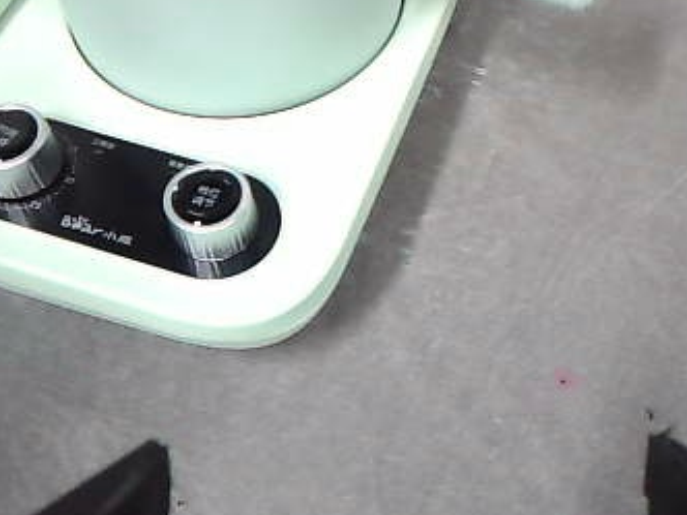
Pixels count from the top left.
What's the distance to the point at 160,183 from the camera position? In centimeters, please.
Looks like 37.8 centimeters.

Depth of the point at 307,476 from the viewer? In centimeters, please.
I'd estimate 37.3 centimeters.

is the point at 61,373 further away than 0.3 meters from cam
yep

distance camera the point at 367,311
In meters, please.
0.410 meters from the camera.

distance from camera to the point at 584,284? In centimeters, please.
I'd say 41.2 centimeters.

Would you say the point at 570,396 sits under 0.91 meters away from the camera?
yep

